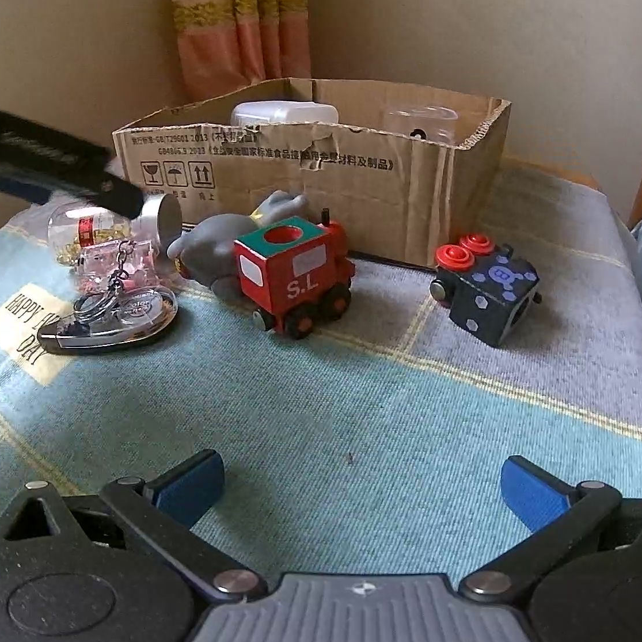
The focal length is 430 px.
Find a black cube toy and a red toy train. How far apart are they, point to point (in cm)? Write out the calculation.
Black cube toy: pixel (485, 285), depth ≈ 19.3 cm
Red toy train: pixel (296, 273), depth ≈ 18.1 cm
Gap in the image plane ≈ 8.6 cm
Depth gap = 19.3 - 18.1 = 1.2 cm
Straight-line distance = √(gap in the image plane² + depth gap²) = √(8.6² + 1.2²) = 8.7 cm
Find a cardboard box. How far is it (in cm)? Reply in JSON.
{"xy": [402, 194], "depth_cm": 21.2}
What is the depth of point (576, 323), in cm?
21.9
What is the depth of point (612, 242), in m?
0.29
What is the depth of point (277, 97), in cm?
41.1
